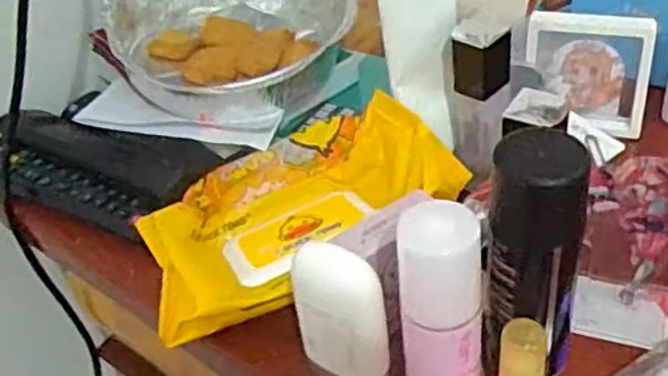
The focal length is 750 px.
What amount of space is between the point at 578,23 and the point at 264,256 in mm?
281

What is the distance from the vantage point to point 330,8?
1.965 feet

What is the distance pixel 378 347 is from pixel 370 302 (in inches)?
1.27

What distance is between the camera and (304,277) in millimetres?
363

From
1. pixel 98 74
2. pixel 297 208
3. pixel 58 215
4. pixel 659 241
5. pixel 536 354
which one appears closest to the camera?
pixel 536 354

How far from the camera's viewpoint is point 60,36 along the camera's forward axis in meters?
0.623

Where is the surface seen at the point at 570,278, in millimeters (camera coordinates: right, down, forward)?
(117, 45, 369)

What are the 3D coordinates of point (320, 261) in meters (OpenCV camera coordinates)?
(-0.006, 0.034, 0.358)

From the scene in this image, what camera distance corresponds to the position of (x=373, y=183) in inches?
20.11

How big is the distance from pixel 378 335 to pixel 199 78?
10.91 inches

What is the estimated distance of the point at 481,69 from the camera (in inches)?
18.23

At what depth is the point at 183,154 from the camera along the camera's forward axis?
53.5cm

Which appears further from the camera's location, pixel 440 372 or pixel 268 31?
pixel 268 31

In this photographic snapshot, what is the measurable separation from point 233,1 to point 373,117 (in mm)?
206

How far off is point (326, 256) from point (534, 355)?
10.8 cm

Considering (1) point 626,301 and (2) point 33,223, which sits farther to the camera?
(2) point 33,223

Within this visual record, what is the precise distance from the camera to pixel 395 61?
1.635ft

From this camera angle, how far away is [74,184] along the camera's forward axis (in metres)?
0.549

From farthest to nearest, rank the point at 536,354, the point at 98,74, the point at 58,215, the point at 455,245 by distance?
the point at 98,74 → the point at 58,215 → the point at 536,354 → the point at 455,245

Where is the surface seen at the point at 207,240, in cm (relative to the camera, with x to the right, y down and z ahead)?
(-8.1, 3.3, 49.0)

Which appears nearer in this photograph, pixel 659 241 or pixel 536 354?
pixel 536 354

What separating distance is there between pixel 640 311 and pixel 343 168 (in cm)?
20.8

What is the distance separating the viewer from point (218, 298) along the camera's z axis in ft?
1.421
